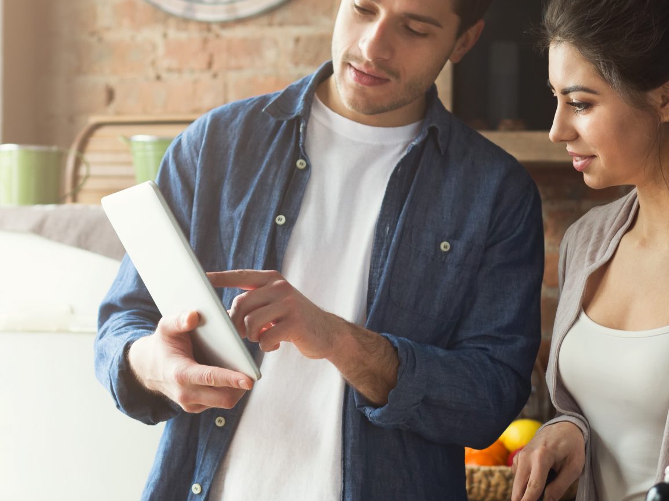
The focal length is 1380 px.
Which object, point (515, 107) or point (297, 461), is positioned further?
point (515, 107)

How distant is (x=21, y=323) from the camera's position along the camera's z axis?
2.85 m

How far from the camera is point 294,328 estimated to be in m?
1.64

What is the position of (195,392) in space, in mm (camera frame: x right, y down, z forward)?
(-160, 164, 1602)

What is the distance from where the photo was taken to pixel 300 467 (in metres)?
1.84

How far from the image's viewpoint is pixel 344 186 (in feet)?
6.43

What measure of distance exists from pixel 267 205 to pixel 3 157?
1.30m

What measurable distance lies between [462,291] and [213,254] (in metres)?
0.36

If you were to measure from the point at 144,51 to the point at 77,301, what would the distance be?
3.25ft

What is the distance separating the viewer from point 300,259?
1930 millimetres

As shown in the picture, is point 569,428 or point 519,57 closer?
point 569,428

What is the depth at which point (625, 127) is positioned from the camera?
179 cm

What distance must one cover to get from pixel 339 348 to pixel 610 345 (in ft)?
1.24

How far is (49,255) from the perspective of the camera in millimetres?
2835

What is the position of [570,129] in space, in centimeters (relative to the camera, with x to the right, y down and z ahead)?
(31, -16, 182)

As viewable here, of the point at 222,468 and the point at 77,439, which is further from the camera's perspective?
the point at 77,439

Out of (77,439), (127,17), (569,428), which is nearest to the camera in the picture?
(569,428)

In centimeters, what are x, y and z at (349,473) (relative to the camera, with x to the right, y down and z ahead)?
(2, 30, 182)

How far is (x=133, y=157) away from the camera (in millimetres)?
3124

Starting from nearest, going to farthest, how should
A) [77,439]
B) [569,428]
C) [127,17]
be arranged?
1. [569,428]
2. [77,439]
3. [127,17]

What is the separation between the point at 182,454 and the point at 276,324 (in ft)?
1.02

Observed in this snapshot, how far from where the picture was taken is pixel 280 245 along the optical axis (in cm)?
193

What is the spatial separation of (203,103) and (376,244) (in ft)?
5.68
